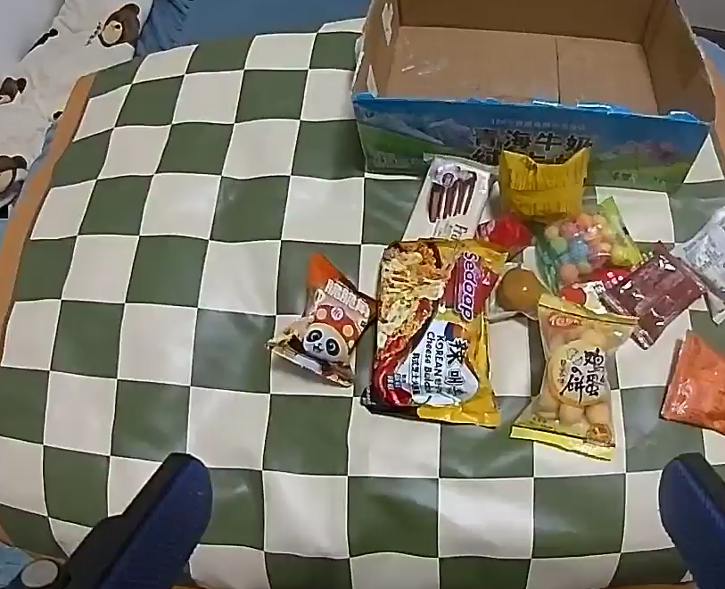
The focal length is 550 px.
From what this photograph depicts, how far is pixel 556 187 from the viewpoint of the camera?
455mm

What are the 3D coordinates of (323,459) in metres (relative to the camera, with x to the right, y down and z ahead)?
(-0.034, 0.135, 0.437)

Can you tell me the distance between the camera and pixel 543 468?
0.406 metres

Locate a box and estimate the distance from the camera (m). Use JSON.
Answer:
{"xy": [532, 46], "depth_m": 0.583}

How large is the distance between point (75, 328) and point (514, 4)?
1.945 ft

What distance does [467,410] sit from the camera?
1.416 ft

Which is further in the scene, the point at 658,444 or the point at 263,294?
the point at 263,294

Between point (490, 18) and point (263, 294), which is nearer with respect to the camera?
point (263, 294)

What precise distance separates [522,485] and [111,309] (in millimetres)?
404

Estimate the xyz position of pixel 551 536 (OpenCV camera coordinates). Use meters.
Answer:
(0.148, 0.197, 0.391)

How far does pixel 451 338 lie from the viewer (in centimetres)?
43.7

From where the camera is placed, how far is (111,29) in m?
1.177

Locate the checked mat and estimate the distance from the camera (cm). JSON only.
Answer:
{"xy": [144, 225], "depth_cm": 52.0}

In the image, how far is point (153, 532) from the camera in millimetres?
95

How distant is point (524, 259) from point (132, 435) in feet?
1.276

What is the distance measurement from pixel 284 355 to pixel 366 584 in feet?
0.683

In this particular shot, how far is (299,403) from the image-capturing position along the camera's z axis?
458 mm

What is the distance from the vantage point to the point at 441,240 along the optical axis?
48.3 centimetres

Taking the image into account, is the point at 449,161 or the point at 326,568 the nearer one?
the point at 326,568
